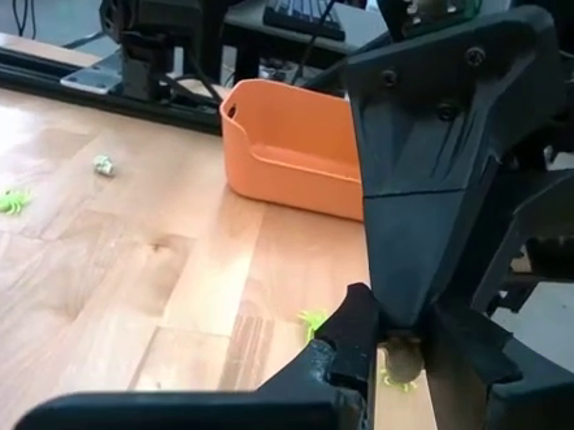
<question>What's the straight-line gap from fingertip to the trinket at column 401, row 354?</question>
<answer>14 mm</answer>
